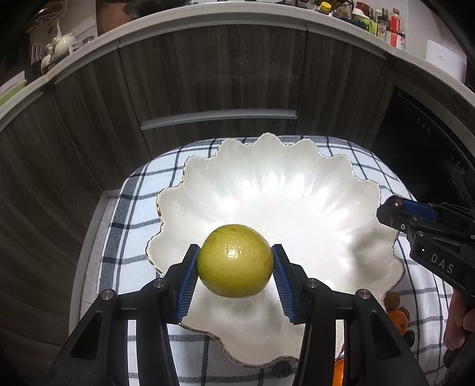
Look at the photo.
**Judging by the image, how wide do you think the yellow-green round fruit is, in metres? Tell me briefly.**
Something like 0.044 m.

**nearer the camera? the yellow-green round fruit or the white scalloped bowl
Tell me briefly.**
Looks like the yellow-green round fruit.

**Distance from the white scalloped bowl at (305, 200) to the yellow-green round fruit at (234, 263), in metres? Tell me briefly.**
Just about 0.202 m.

